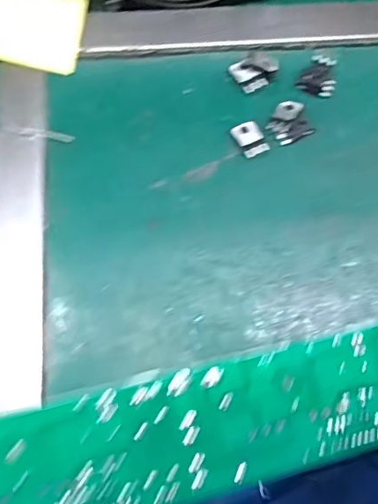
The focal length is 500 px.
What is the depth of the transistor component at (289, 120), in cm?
33.9
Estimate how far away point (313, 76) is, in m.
0.35
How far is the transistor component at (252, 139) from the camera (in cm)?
33.5
